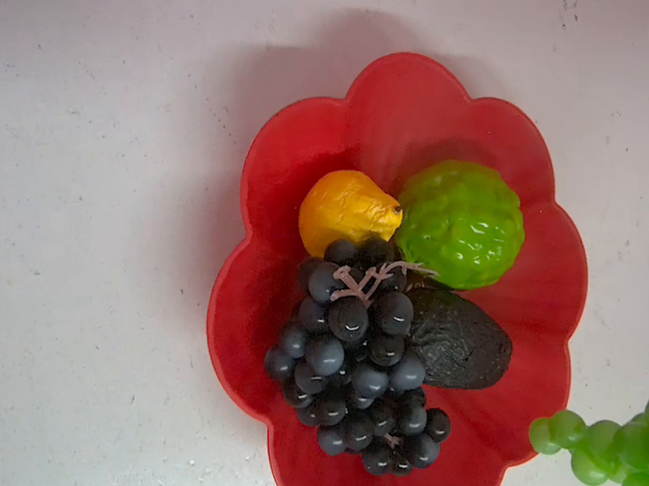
between the red scalloped fruit bowl at pixel (406, 120) and the bumpy green ball, the smaller one irl is the bumpy green ball.
In order to be centred horizontally, the bumpy green ball would have to be shifted to the left.
Centring the avocado horizontally in the photo means moving it to the left.
Carrying the yellow fruit at pixel (348, 209) to the bumpy green ball means a horizontal move to the right in the frame.
